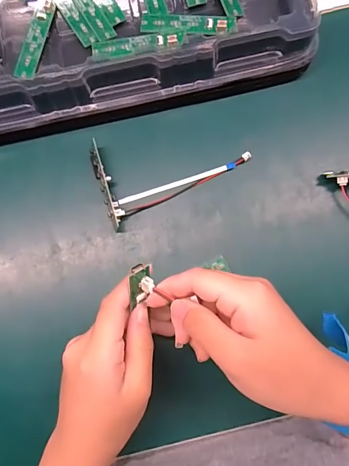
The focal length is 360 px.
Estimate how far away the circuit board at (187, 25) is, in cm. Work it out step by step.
Edges: (141, 23), (234, 26)
True size ≈ 8.2 cm
Size in the image = sqrt((234 - 141)^2 + (26 - 23)^2) = 93 px
Distance = focal length * true size / size in the image = 360 * 8.2 / 93 = 31.7 cm
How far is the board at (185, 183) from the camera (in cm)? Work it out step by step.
Edges: (112, 226), (249, 151)
True size ≈ 14.1 cm
Size in the image = sqrt((249 - 112)^2 + (226 - 151)^2) = 156 px
Distance = focal length * true size / size in the image = 360 * 14.1 / 156 = 32.5 cm
